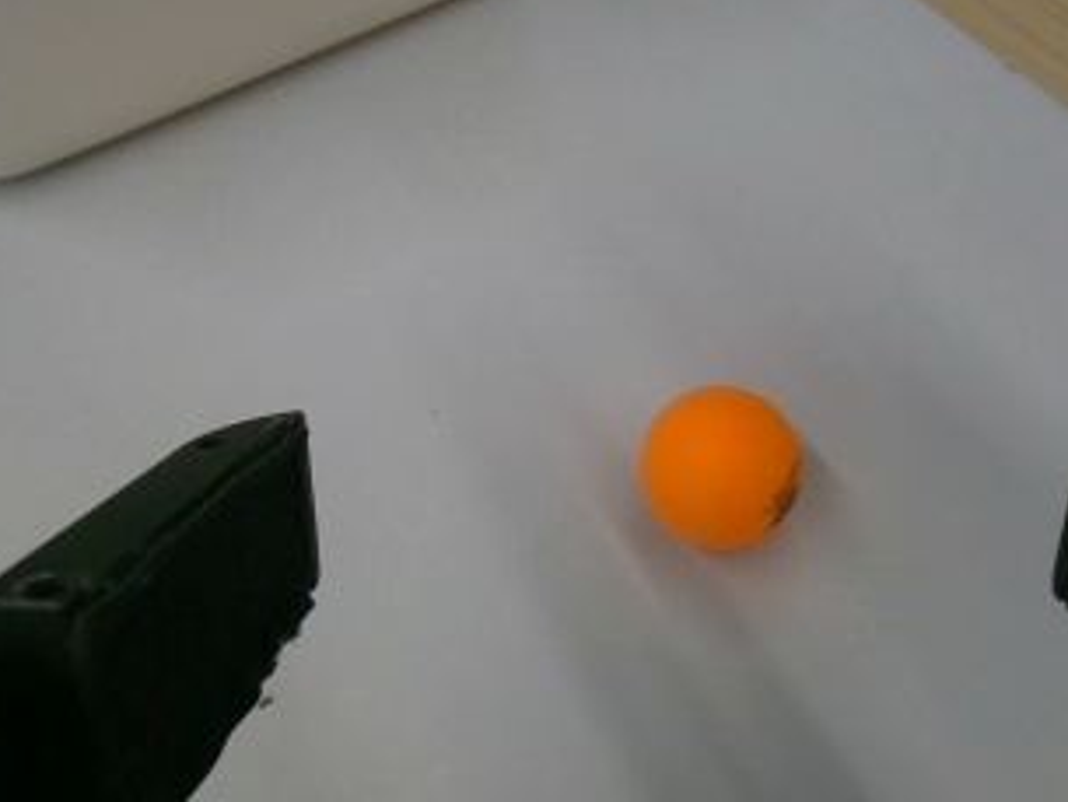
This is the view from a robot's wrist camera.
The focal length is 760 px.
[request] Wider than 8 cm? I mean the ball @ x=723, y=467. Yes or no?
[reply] no
